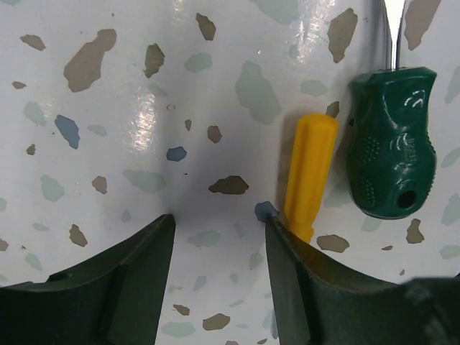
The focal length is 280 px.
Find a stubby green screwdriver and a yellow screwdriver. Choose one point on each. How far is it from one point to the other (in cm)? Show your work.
Stubby green screwdriver: at (392, 144), depth ≈ 10.5 cm
Yellow screwdriver: at (310, 172), depth ≈ 12.3 cm
Difference in the image plane ≈ 2.8 cm
Depth difference = 12.3 − 10.5 = 1.8 cm
Total distance = √(difference in the image plane² + depth difference²) = √(2.8² + 1.8²) = 3.3 cm
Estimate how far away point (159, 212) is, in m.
0.148
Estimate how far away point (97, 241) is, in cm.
15.6
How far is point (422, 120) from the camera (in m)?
0.103
